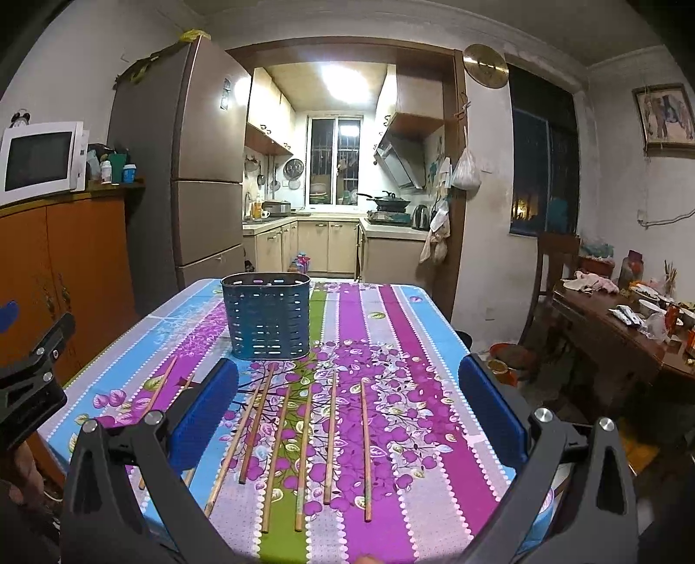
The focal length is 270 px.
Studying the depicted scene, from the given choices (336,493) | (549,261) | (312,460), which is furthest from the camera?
(549,261)

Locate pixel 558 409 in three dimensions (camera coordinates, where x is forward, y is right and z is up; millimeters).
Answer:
(1036, 1187, -699)

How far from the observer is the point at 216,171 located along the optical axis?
1.066 metres

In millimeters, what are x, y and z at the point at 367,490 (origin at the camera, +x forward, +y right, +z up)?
(219, 19, -214)

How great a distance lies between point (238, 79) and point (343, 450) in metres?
1.611

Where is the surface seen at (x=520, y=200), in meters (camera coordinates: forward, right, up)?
(1.491, 1.175, 0.596)

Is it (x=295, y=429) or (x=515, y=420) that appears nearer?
(x=515, y=420)

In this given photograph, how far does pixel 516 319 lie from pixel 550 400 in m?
0.743

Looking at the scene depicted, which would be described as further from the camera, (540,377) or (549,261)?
(549,261)

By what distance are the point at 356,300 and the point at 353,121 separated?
11.712ft

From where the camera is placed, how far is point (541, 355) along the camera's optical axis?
1.353m

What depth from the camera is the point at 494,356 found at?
5.143 ft

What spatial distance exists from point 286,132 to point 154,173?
2.511 meters

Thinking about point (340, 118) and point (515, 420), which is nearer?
point (515, 420)

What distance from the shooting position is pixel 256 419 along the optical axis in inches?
12.18

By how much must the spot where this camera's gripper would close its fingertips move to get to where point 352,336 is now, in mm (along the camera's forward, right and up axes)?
(421, 5, -68)

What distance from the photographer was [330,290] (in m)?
0.808

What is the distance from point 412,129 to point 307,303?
6.831 ft

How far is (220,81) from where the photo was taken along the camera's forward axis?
87.4 cm

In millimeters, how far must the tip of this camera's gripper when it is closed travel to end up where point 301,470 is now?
210

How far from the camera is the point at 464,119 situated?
4.261 ft

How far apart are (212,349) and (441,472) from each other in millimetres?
446

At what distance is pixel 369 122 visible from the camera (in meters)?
3.267

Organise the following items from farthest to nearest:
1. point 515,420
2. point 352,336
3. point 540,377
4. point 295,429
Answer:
point 540,377, point 352,336, point 295,429, point 515,420

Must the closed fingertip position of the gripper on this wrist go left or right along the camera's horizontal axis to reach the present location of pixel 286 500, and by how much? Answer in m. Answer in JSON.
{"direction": "left", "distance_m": 0.067}

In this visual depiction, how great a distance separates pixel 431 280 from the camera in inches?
76.19

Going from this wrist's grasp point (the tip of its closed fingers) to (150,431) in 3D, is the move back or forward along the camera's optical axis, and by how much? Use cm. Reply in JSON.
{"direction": "back", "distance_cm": 7.4}
